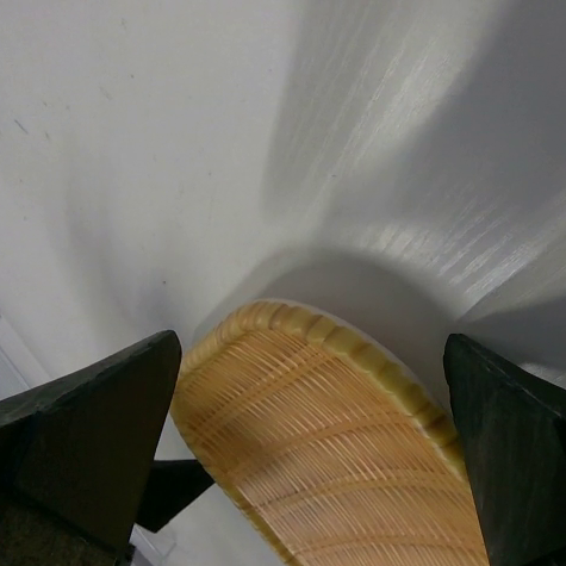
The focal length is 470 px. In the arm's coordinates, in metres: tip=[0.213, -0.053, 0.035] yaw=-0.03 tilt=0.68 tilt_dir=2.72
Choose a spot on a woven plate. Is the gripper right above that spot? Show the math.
Woven plate: pixel (300, 416)
Where the gripper would land: (326, 328)
Gap right in the image ≈ -0.019 m
Gap up in the image ≈ -0.066 m
Image right, in the arm's axes = (cos(yaw), sin(yaw)) = (cos(-0.03), sin(-0.03)) = (1.000, -0.030)
Image up, in the arm's axes = (-sin(yaw), cos(yaw)) = (0.030, 1.000)
Move = gap right · image right + gap up · image up = -0.019 · (1.000, -0.030) + (-0.066) · (0.030, 1.000) = (-0.021, -0.065) m
Goal = tip + move = (0.213, -0.053) + (-0.021, -0.065) = (0.192, -0.118) m
Distance to move = √((-0.021)² + (-0.065)²) = 0.068 m
Lined up (within 0.02 m)? 0.068 ≥ 0.02, so no
